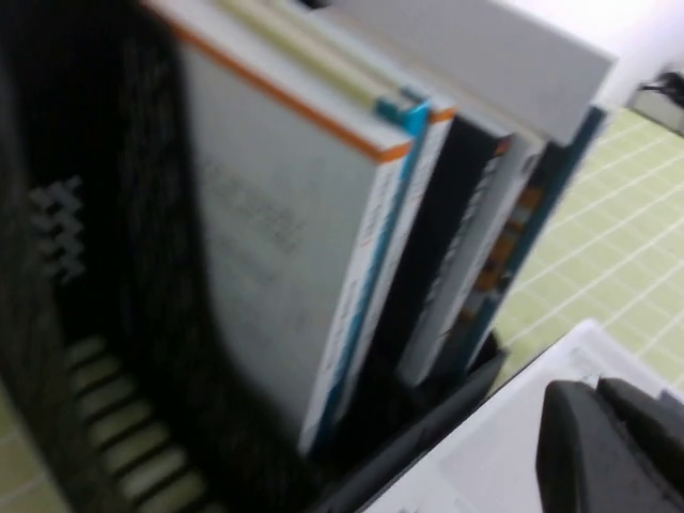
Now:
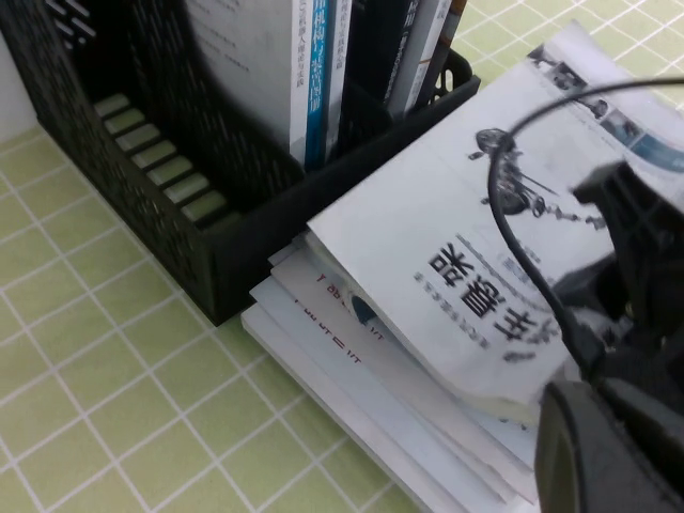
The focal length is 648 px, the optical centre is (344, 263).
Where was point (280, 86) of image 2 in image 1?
[306, 365]
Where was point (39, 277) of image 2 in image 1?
out of view
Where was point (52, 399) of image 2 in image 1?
out of view
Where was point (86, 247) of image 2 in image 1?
out of view
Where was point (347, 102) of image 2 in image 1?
[366, 373]
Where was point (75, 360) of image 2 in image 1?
out of view
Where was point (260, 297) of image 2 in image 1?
out of view
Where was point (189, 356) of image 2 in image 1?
out of view
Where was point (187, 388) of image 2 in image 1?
out of view
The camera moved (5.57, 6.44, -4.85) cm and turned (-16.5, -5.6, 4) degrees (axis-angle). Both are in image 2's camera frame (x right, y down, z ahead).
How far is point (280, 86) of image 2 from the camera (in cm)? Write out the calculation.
In image 1: (306, 365)
Lens distortion: small
Without the rotation = (306, 365) rotated by (16.5, 5.6, -4) degrees = (370, 177)
Disparity in y = 177 − 86 = 91 px
Pixels from centre = 177 − 263 = -86 px
Depth = (focal length × move down − pixels from centre × move ahead) / disparity = (648 × 6.44 − (-86) × (-4.85)) / 91 = (4173.12 − 417.1) / 91 = 3756.02 / 91 = 41.3 cm
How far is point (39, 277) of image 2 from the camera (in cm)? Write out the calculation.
In image 1: out of view, so can't triangulate
Depth ≈ 48.1 cm
